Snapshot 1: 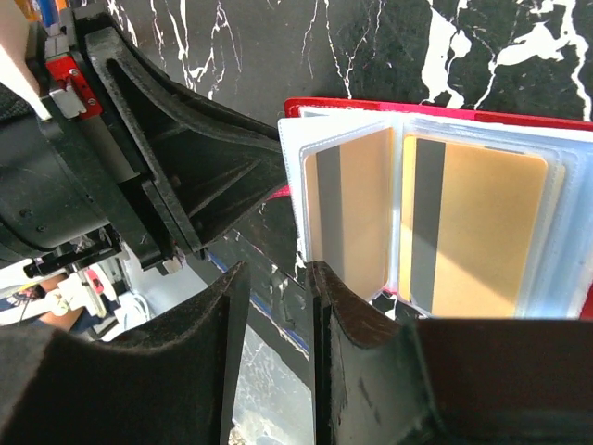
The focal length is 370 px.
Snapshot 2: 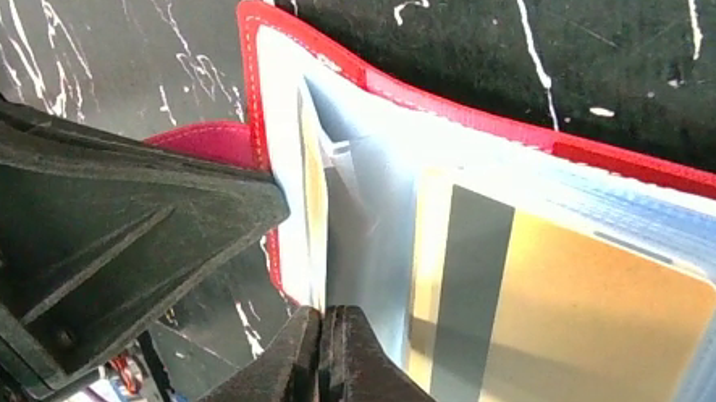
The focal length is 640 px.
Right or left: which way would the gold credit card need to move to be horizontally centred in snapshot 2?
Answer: left
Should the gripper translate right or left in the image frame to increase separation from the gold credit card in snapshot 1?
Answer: left
